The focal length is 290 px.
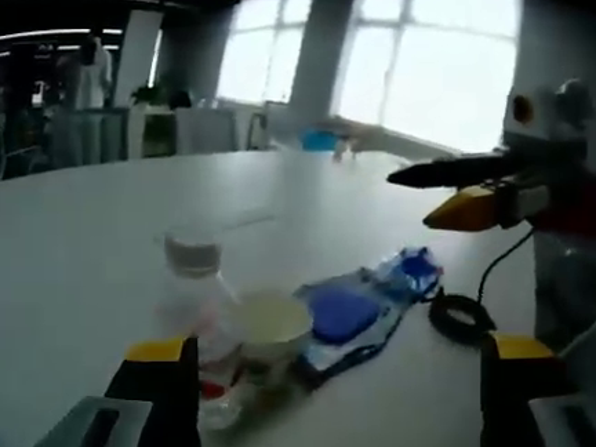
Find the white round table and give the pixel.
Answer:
[69,247]

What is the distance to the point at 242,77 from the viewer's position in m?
3.748

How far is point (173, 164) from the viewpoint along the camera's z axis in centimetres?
91.1

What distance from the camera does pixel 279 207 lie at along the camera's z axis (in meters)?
0.706

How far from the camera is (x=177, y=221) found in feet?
1.801

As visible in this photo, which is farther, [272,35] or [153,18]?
[153,18]

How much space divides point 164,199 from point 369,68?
8.528ft

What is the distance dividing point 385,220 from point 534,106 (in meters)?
0.587

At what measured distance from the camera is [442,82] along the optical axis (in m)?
2.098

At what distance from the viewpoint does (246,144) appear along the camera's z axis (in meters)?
3.357

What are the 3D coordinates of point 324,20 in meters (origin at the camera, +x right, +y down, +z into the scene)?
(0.236, -2.254, 2.677)

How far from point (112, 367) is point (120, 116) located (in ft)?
4.446

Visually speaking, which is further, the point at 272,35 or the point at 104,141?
the point at 272,35

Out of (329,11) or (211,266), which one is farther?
(329,11)

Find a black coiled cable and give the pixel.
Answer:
(460,316)

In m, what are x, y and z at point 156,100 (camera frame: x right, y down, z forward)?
(-1.742, -1.449, 3.010)

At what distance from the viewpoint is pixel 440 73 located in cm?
208.9

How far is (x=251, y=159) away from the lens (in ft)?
3.744

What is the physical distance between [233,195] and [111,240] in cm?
35.9

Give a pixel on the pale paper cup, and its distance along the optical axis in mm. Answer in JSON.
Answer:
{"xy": [271, 327], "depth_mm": 230}
